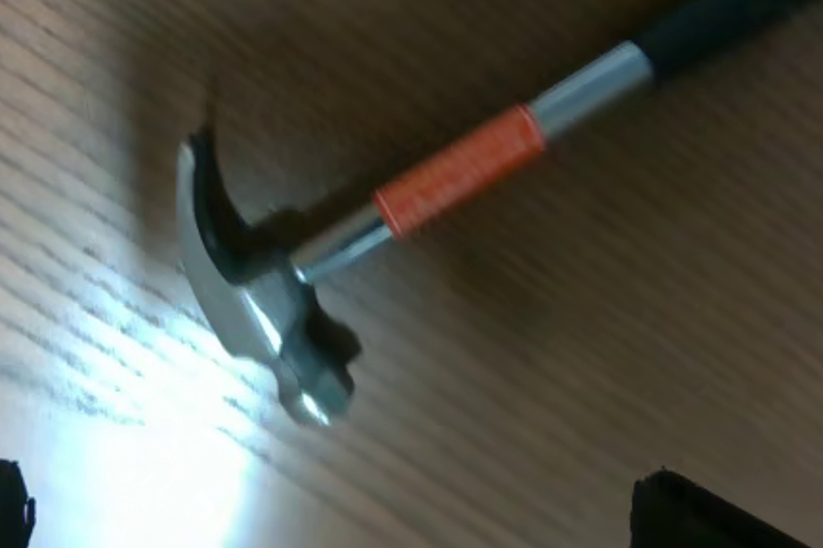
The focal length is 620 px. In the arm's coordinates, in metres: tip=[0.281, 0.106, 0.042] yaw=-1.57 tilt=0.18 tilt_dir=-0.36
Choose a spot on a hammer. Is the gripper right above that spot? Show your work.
Hammer: at (254, 274)
Going straight down, the gripper lands at: (316, 381)
Gap right in the image ≈ -0.012 m
Gap up in the image ≈ 0.024 m
Image right, in the arm's axes = (cos(yaw), sin(yaw)) = (cos(-1.57), sin(-1.57)) = (0.001, -1.000)
Image up, in the arm's axes = (-sin(yaw), cos(yaw)) = (1.000, 0.001)
Move = gap right × image right + gap up × image up = -0.012 × (0.001, -1.000) + 0.024 × (1.000, 0.001) = (0.024, 0.012) m
Goal = tip + move = (0.281, 0.106) + (0.024, 0.012) = (0.305, 0.118) m
Length of the move = √(0.024² + 0.012²) = 0.027 m
Lined up (within 0.02 m)? 0.027 ≥ 0.02, so no
